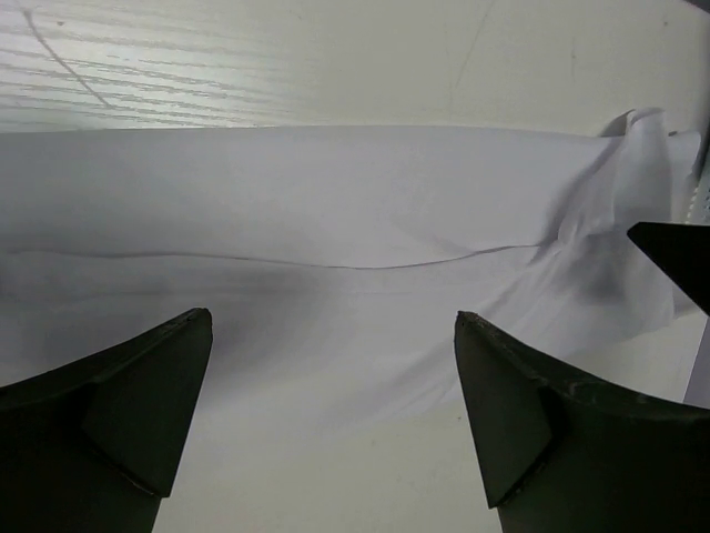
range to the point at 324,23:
21.5 centimeters
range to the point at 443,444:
36.1 centimeters
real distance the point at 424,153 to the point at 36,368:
23.1 centimeters
